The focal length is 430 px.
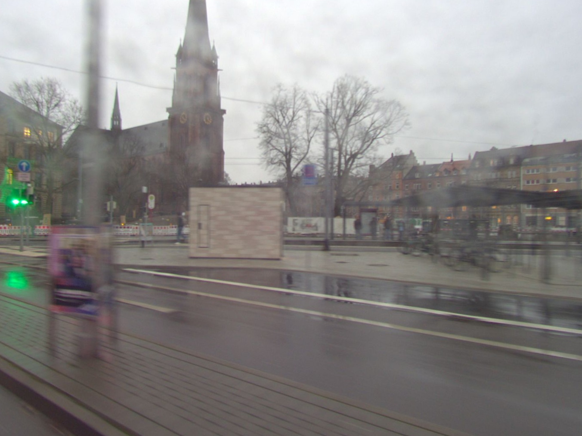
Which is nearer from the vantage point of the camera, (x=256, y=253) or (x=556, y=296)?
(x=556, y=296)

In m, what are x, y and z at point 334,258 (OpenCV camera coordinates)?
(1.86, 1.68, 18.85)

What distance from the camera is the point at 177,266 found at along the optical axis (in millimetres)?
14005

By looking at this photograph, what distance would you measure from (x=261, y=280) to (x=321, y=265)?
8.44 ft

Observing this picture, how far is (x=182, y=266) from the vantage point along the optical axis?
45.7 feet

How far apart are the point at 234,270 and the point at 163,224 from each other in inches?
1773

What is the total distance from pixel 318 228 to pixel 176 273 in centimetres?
3007

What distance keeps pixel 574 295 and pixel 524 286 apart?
151 cm

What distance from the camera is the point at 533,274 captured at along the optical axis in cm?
1372

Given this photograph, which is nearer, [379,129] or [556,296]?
[556,296]

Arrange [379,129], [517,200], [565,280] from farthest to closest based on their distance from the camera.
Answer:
[379,129]
[517,200]
[565,280]

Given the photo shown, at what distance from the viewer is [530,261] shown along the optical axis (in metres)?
14.0

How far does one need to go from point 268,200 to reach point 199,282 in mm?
4145

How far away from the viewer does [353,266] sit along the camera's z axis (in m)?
15.7

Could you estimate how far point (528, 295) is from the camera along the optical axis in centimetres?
936

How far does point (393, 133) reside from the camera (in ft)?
185

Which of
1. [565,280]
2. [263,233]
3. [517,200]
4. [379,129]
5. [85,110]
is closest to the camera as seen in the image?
[85,110]

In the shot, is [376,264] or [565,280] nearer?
[565,280]

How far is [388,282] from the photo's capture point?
11.2 m

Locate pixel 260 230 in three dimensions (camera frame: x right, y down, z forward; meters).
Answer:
(-1.19, 0.46, 16.78)

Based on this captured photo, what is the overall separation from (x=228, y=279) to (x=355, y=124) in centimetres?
5183

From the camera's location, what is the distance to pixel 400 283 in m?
11.0

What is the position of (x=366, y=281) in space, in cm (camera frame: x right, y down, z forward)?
(191, 157, 1124)
